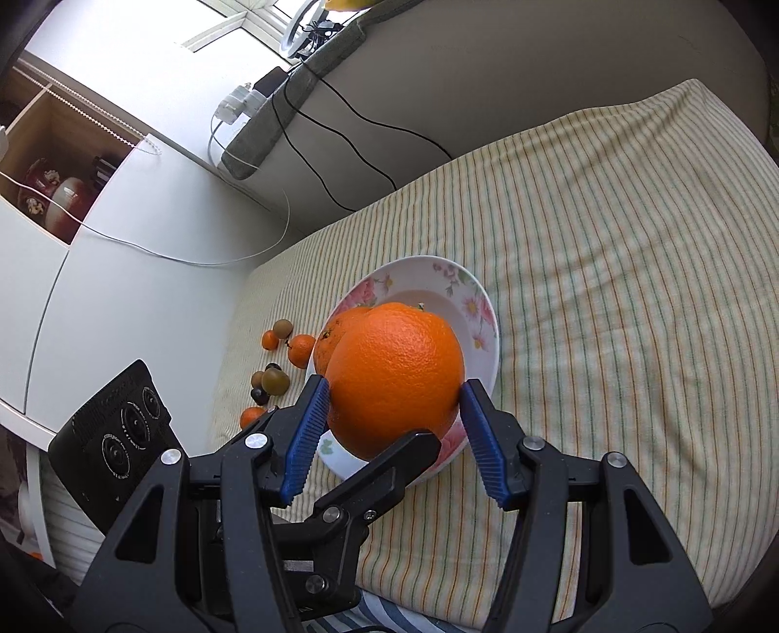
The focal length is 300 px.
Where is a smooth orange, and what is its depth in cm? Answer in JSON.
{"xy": [334, 324], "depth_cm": 21.8}
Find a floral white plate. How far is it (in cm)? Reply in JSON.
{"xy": [436, 282], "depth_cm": 22.3}
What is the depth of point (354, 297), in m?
0.27
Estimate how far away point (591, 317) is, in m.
0.16
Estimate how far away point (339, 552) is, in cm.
6.9
